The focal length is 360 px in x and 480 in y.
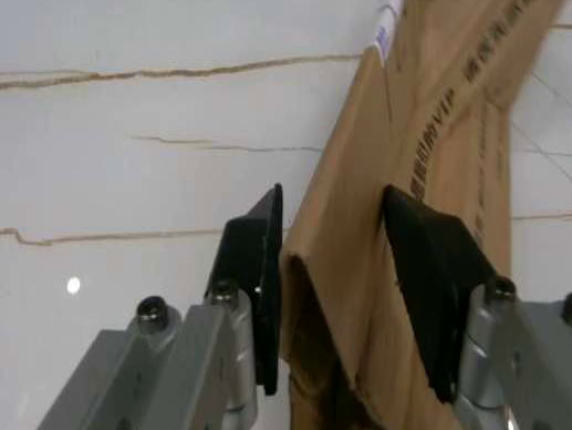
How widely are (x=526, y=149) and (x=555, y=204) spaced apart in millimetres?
30

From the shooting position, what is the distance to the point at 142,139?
0.21 m

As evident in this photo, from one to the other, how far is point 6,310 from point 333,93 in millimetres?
190

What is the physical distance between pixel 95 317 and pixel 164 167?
68mm

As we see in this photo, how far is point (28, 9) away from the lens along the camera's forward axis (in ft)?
0.89

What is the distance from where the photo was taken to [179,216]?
18.5cm

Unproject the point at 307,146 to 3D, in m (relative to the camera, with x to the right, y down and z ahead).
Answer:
(0.012, -0.029, 0.203)

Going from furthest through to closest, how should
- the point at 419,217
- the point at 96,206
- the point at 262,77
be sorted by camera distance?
the point at 262,77 → the point at 96,206 → the point at 419,217

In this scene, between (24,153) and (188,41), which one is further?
(188,41)

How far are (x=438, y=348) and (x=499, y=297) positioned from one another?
0.066 ft

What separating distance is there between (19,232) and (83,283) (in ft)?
0.15

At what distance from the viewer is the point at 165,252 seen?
17.6 centimetres

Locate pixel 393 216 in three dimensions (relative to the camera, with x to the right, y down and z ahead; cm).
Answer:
(4.0, 0.0, 13.0)

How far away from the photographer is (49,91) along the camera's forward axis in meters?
0.23

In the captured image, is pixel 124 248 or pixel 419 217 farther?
pixel 124 248

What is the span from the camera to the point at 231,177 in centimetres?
19.5

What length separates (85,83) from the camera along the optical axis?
23.2 centimetres

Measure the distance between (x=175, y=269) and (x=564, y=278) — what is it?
185mm

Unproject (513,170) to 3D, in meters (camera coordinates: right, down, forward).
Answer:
(0.127, -0.019, 0.192)

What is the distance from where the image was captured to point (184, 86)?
22.8 cm

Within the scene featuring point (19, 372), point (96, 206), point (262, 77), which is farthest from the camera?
point (262, 77)

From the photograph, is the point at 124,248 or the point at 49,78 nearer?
the point at 124,248

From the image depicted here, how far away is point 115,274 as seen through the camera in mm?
172
